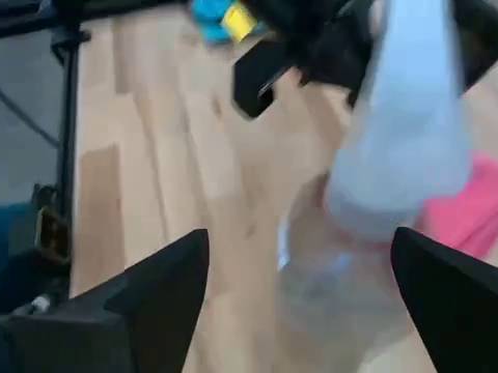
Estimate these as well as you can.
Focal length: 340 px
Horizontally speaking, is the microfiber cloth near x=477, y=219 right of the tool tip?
Yes
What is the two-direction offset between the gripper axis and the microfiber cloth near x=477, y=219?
0.180 meters right, 0.080 meters down
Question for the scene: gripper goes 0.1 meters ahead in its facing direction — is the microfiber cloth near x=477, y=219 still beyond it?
Yes
